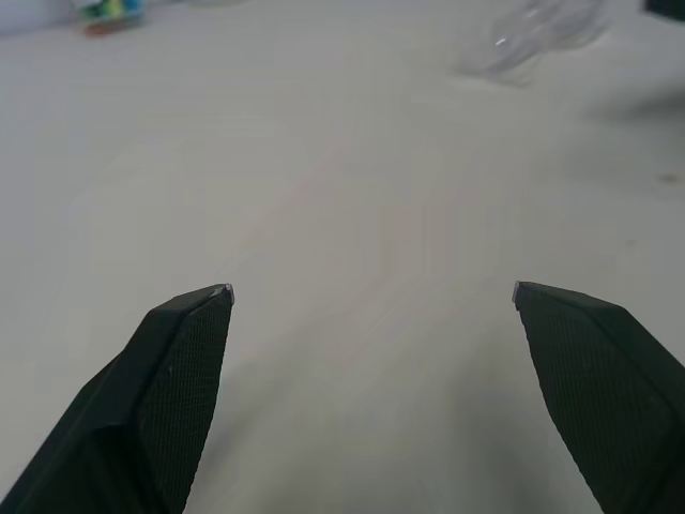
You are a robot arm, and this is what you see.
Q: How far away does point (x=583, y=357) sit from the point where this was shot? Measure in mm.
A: 75 mm
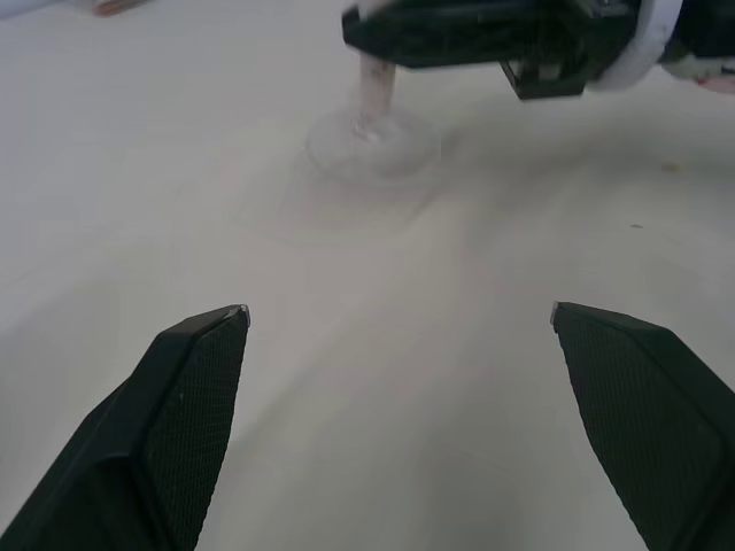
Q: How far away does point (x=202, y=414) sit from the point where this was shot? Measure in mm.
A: 74 mm
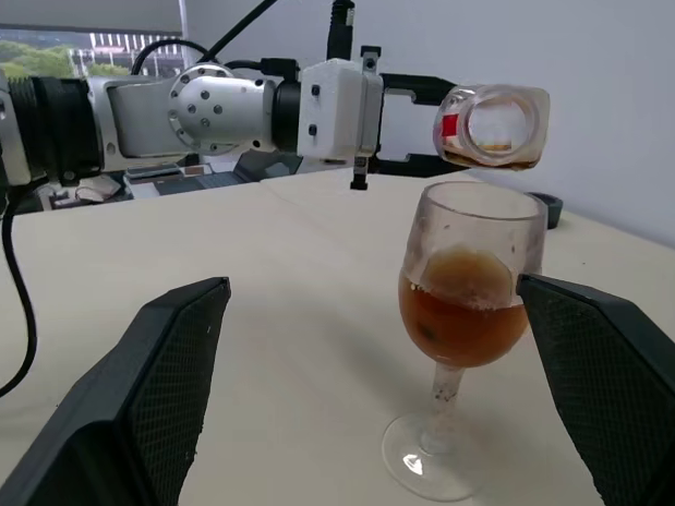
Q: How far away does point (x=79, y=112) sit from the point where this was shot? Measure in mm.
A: 256 mm
